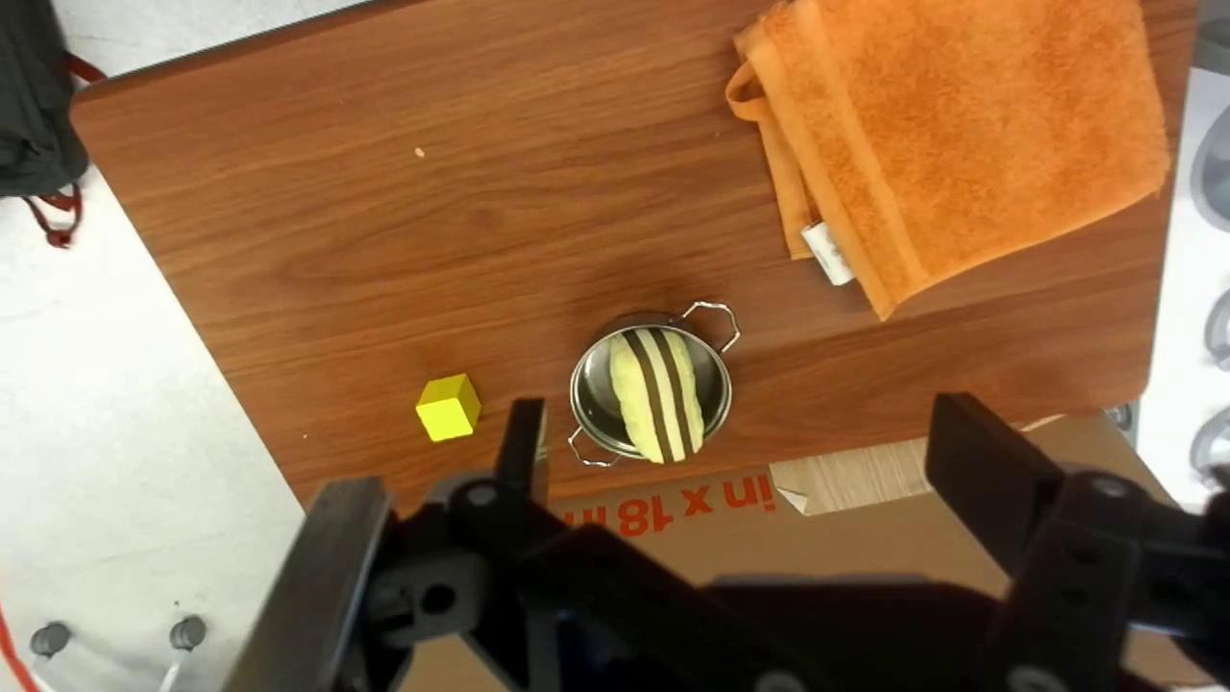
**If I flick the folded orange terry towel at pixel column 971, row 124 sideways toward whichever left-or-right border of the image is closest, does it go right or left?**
Right

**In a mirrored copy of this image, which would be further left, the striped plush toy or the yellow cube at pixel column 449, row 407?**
The striped plush toy

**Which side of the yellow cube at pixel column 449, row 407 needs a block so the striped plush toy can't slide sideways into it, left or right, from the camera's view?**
Right

